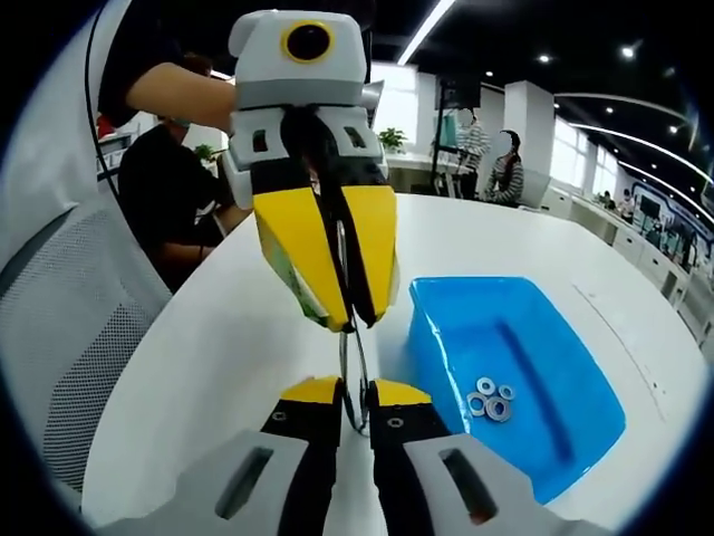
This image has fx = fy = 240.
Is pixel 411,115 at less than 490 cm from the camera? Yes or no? yes
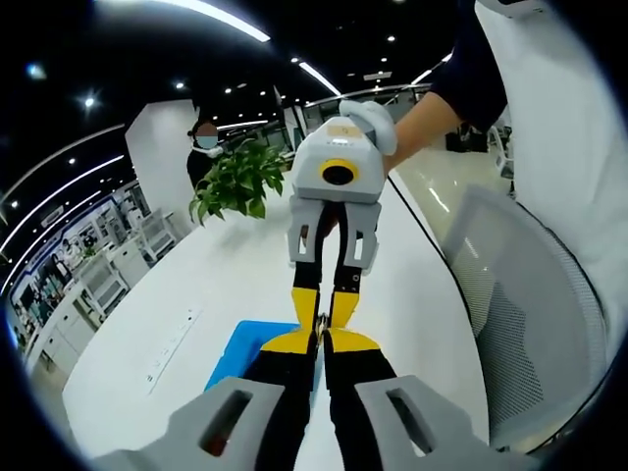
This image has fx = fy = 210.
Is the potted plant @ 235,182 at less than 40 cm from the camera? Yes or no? no
